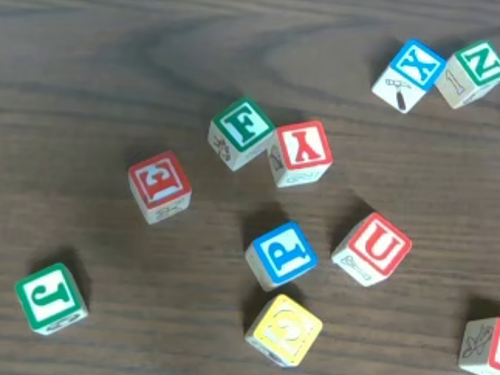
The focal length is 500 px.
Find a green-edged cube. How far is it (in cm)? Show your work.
Pixel: (47, 292)
Endpoints: (37, 271), (63, 328)
Apparent span = √((63 − 37)² + (328 − 271)²) = 63 px
Actual span ≈ 3.6 cm
Distance from the camera = focal length × actual span / apparent span = 500 × 3.6 / 63 = 28.6 cm
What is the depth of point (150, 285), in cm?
31.7
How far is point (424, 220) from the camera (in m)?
0.337
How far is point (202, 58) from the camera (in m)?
0.363
